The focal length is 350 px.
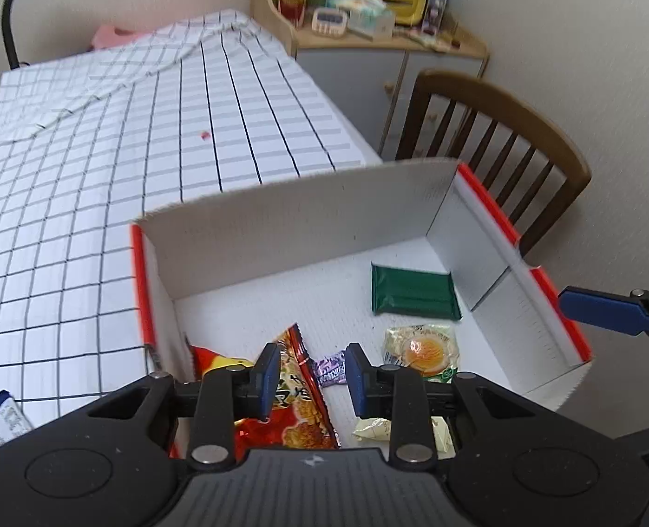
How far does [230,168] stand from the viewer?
40.8 centimetres

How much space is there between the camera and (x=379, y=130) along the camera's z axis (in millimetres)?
905

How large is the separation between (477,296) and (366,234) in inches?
4.85

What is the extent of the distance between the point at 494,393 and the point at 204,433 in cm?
7.5

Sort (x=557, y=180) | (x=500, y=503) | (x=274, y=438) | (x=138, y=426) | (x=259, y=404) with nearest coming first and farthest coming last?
(x=500, y=503) < (x=138, y=426) < (x=259, y=404) < (x=274, y=438) < (x=557, y=180)

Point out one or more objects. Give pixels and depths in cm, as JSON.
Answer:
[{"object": "green bar", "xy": [414, 290], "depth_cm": 31.9}, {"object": "small purple candy", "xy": [330, 368], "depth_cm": 27.8}, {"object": "egg-print packet", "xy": [423, 349], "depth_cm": 26.6}, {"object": "tablecloth", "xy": [83, 182], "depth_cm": 37.3}, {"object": "white cardboard box", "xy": [297, 224], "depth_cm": 28.3}, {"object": "red snack bag", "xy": [297, 405], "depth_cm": 21.3}]

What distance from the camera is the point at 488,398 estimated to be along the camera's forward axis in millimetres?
84

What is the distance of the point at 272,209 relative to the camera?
26.0 cm

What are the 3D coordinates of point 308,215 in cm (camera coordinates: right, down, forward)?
(-1.3, -3.9, 28.1)

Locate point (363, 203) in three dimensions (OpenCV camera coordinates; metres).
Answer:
(0.033, -0.052, 0.294)

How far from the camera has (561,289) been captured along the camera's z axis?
82.6cm

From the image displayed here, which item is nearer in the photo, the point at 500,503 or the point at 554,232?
the point at 500,503

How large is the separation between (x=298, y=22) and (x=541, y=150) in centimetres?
62.5

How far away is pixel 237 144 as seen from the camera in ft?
1.44

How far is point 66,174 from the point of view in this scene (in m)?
0.38

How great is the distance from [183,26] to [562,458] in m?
0.92

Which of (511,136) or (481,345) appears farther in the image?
(511,136)

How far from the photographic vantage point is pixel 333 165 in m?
0.43
